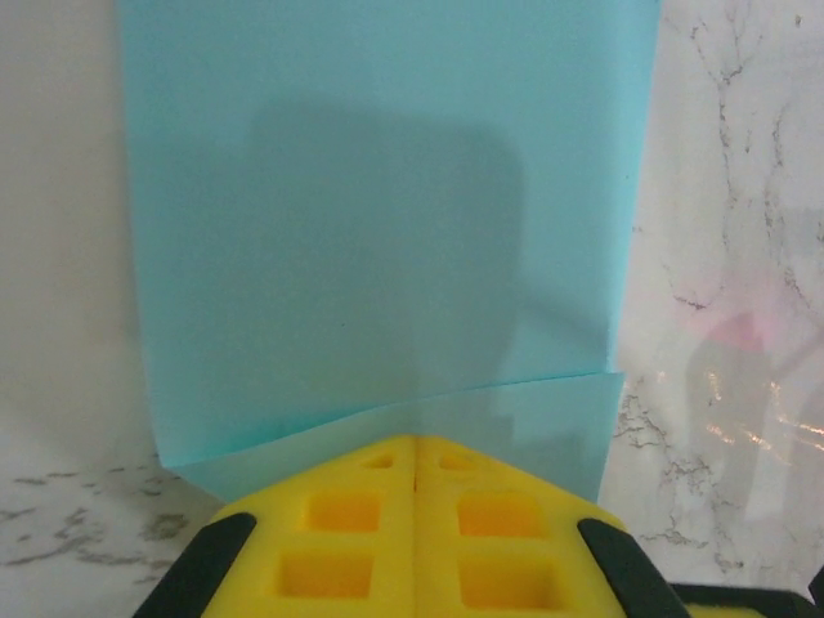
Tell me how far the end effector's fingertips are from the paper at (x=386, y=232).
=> 4.4 centimeters
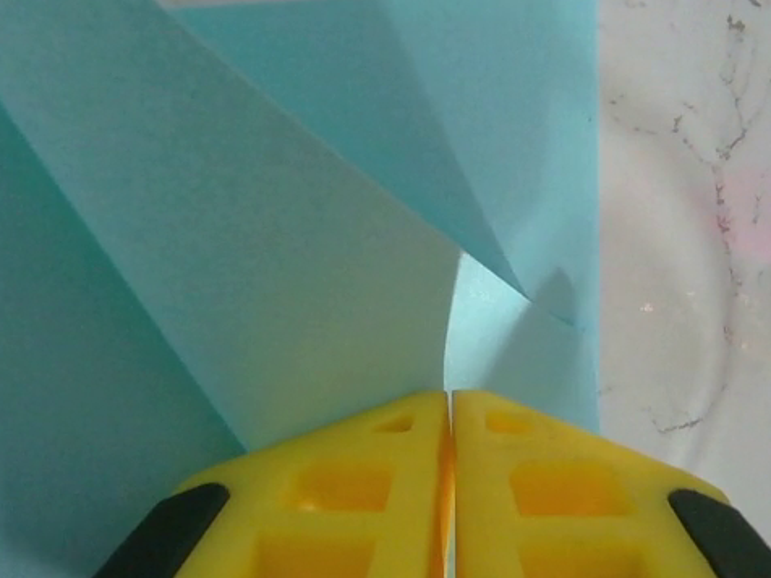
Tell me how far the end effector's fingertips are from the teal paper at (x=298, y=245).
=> 4.0 centimeters
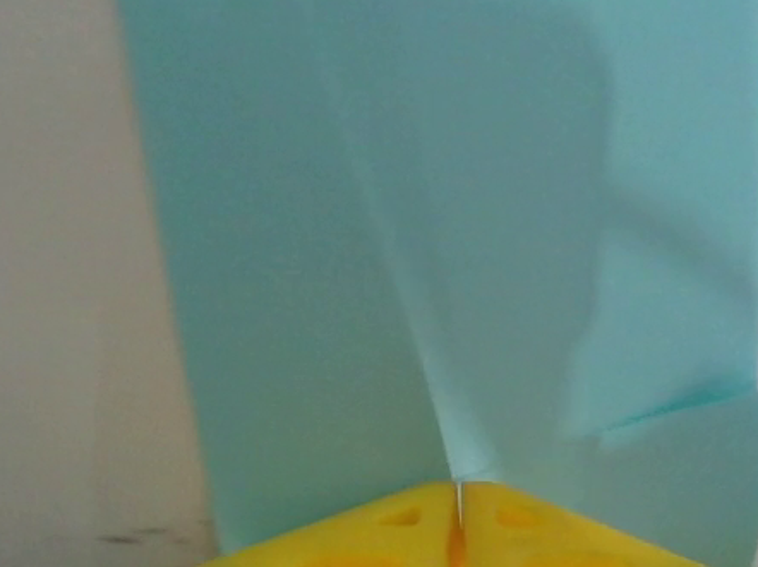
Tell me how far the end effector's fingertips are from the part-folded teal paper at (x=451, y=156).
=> 5.0 centimeters
